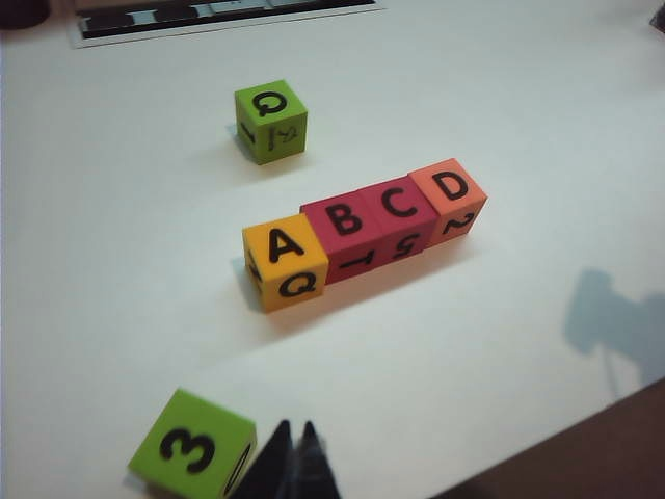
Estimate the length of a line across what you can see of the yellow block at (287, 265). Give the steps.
True size ~ 6.7 cm
Opposite edges: (274, 220), (299, 302)
Apparent size = sqrt((299 - 274)**2 + (302 - 220)**2) = 86 px
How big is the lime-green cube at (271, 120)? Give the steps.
True size ~ 6.9 cm
Opposite edges: (263, 84), (281, 157)
Apparent size = sqrt((281 - 263)**2 + (157 - 84)**2) = 75 px
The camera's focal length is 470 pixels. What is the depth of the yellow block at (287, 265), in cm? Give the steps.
Distance from the camera = focal length * true size / apparent size = 470 * 6.7 / 86 = 36.6 cm
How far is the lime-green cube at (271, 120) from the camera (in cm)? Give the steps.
Distance from the camera = focal length * true size / apparent size = 470 * 6.9 / 75 = 43.2 cm
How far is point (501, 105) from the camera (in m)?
0.559
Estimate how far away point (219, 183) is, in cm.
44.0
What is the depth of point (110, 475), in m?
0.295
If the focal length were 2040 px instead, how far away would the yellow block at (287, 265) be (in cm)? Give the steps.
Distance from the camera = focal length * true size / apparent size = 2040 * 6.7 / 86 = 158.9 cm
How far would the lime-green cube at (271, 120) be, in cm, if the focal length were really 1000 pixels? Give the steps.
Distance from the camera = focal length * true size / apparent size = 1000 * 6.9 / 75 = 92.0 cm
